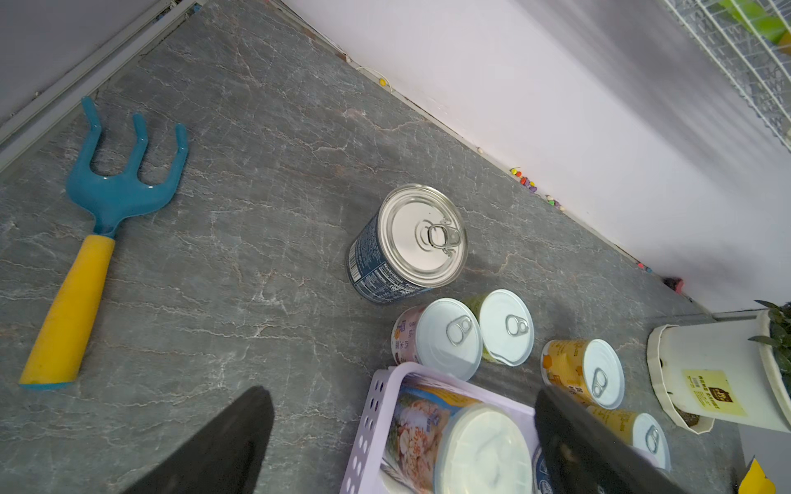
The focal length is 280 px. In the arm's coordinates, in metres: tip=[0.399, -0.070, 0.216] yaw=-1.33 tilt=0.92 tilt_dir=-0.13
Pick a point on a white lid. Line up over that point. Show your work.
White lid: at (484, 453)
Where the gripper would land: (308, 373)
Offset right in the image ≈ 0.082 m
Offset up in the image ≈ -0.037 m
Image right, in the arm's axes = (cos(yaw), sin(yaw)) = (cos(-1.33), sin(-1.33)) = (0.238, -0.971)
Image up, in the arm's axes = (-sin(yaw), cos(yaw)) = (0.971, 0.238)
Move = offset right × image right + offset up × image up = 0.082 × (0.238, -0.971) + (-0.037) × (0.971, 0.238) = (-0.016, -0.088) m
New position = tip + move = (0.399, -0.070) + (-0.016, -0.088) = (0.383, -0.158) m
Distance to move = √((-0.016)² + (-0.088)²) = 0.089 m
Lined up already (within 0.02 m)? 0.089 ≥ 0.02, so no
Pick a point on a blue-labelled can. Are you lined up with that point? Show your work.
Blue-labelled can: at (408, 252)
Where the gripper would land: (308, 373)
Offset right in the image ≈ 0.051 m
Offset up in the image ≈ 0.086 m
Image right, in the arm's axes = (cos(yaw), sin(yaw)) = (cos(-1.33), sin(-1.33)) = (0.238, -0.971)
Image up, in the arm's axes = (-sin(yaw), cos(yaw)) = (0.971, 0.238)
Move = offset right × image right + offset up × image up = 0.051 × (0.238, -0.971) + 0.086 × (0.971, 0.238) = (0.096, -0.029) m
New position = tip + move = (0.399, -0.070) + (0.096, -0.029) = (0.495, -0.099) m
Distance to move = √(0.096² + (-0.029)²) = 0.100 m
Lined up (within 0.02 m)? 0.100 ≥ 0.02, so no
